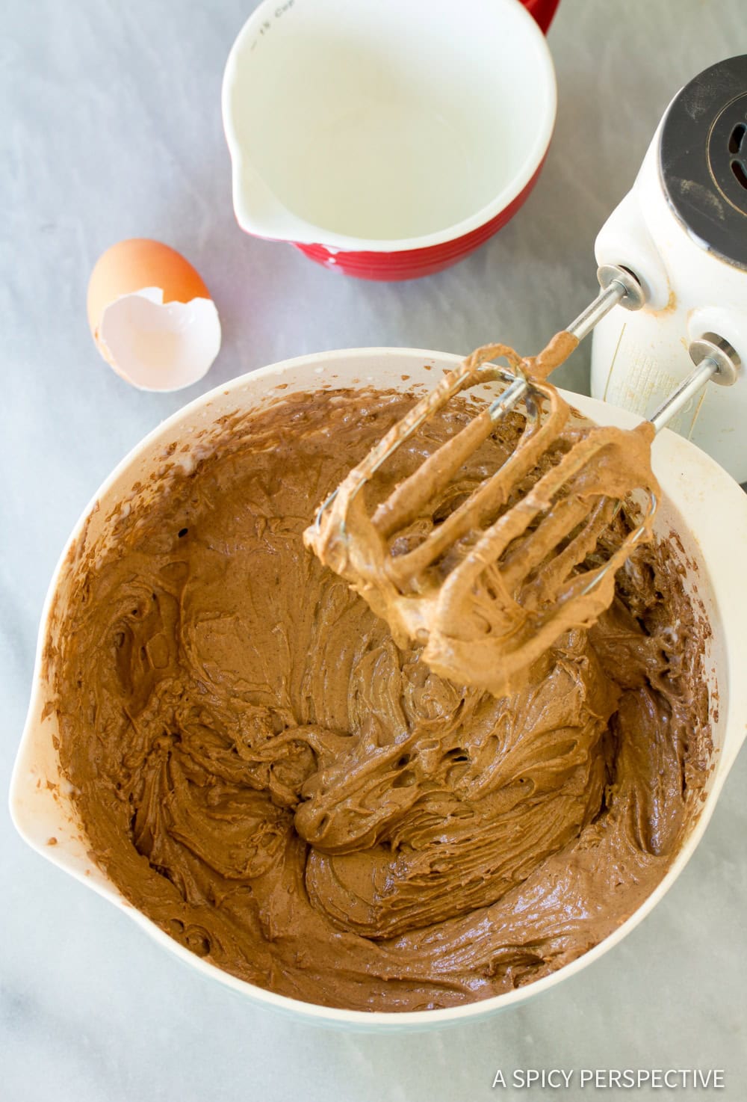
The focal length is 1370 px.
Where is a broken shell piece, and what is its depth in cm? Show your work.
Position in the image: (152, 315)
Opposite edges: (116, 244), (187, 386)
Size in the image = sqrt((187 - 116)**2 + (386 - 244)**2) = 159 px
Actual size ~ 5.3 cm
Distance = focal length * actual size / size in the image = 1370 * 5.3 / 159 = 45.7 cm
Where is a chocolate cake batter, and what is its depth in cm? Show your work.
Position in the image: (359, 739)
Opposite edges: (69, 607), (659, 876)
Size in the image = sqrt((659 - 69)**2 + (876 - 607)**2) = 648 px
Actual size ~ 19.4 cm
Distance = focal length * actual size / size in the image = 1370 * 19.4 / 648 = 41.0 cm
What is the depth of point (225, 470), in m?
0.416
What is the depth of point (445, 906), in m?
0.405
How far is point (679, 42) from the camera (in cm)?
49.4
